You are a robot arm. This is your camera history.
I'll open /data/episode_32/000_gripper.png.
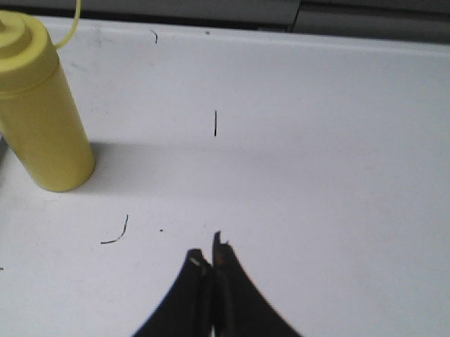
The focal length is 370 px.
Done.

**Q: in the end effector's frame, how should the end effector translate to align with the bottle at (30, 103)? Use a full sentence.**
Depth aside, aligning with the bottle at (30, 103) needs a move of 12.6 cm to the left and 2.5 cm up.

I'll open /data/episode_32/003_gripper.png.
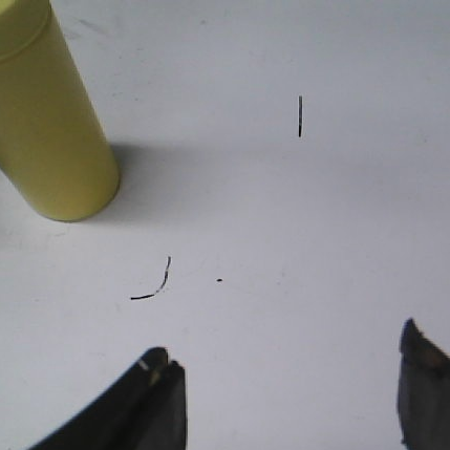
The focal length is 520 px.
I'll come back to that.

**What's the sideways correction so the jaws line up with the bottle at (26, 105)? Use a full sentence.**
Laterally, the bottle at (26, 105) lies away from the gripper tips by 12.4 cm to the left.

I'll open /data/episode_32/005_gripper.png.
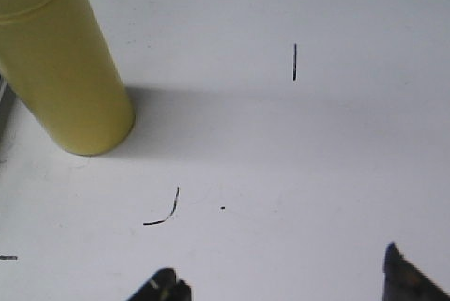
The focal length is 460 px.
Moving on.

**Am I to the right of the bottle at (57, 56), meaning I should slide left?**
yep

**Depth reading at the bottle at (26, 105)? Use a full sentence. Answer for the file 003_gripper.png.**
The bottle at (26, 105) has a depth from the camera of 24.6 cm.

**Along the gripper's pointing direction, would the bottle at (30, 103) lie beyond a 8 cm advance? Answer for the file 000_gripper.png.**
yep

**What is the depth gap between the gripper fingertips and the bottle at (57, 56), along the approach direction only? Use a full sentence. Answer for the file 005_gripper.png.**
The approach depth from the fingertips to the bottle at (57, 56) is about 15.8 cm.

